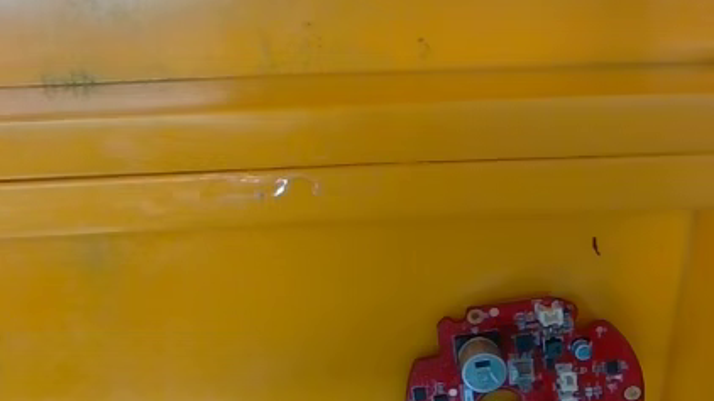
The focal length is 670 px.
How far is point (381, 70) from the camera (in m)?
0.225
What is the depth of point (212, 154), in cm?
16.9
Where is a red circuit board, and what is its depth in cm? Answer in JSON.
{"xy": [574, 398], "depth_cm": 25.4}
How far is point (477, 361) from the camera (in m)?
0.241
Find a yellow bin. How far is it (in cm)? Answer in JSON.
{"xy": [188, 158], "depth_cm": 16.9}
